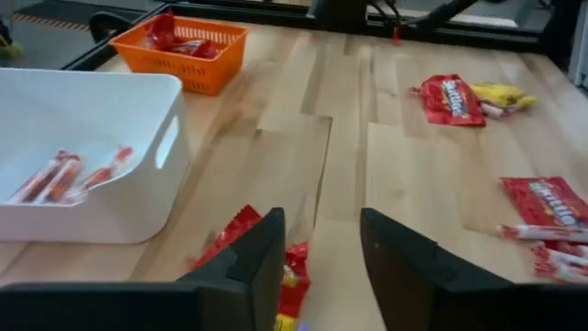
From the gripper's fingertips, what is the position of the red candy packet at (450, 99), in mm? Axes: x right, y down, z forward. (192, -109, 279)
